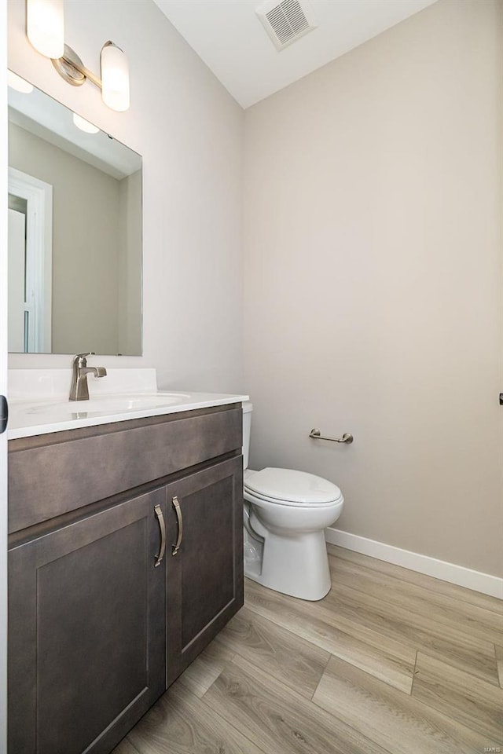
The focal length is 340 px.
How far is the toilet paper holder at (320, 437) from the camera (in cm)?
182.7
